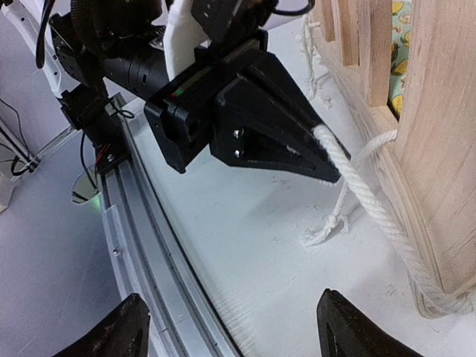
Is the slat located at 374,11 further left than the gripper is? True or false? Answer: False
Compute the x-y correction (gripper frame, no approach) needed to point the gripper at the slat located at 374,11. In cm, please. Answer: Move the gripper 8.6 cm right and 12.8 cm up.
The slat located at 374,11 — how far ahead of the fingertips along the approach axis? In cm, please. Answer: 8.7 cm more.
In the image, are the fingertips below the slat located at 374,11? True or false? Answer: True.
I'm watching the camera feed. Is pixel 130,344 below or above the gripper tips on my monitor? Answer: In the photo, pixel 130,344 is below the gripper tips.
